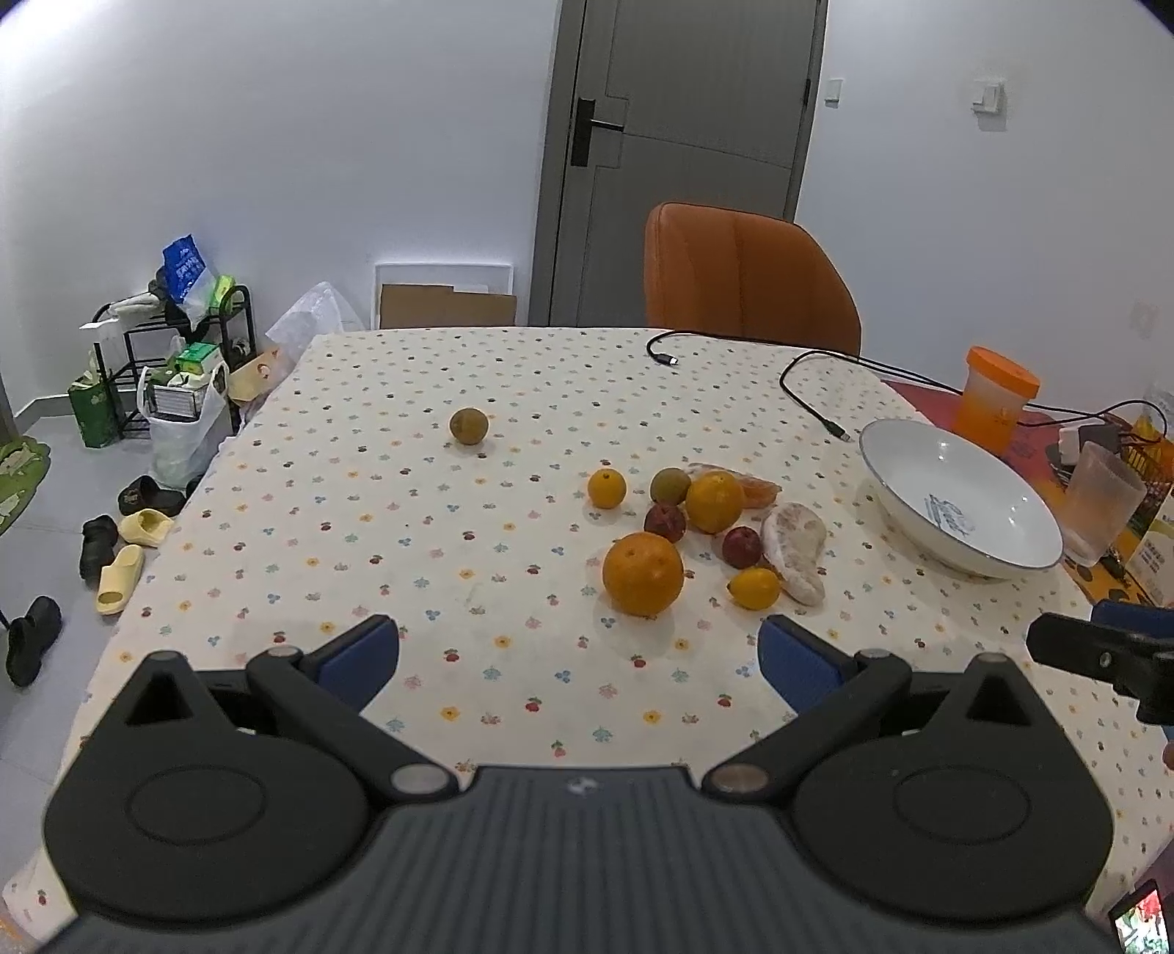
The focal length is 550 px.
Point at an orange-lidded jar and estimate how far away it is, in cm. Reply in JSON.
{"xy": [996, 392], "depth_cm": 47.8}
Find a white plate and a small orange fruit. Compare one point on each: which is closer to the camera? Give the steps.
White plate: pixel (952, 494), depth ≈ 40.9 cm
Small orange fruit: pixel (642, 564), depth ≈ 26.4 cm
Comparison: 26.4 < 40.9
Answer: small orange fruit
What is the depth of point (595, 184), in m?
1.544
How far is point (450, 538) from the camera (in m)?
0.310
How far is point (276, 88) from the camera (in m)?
1.169
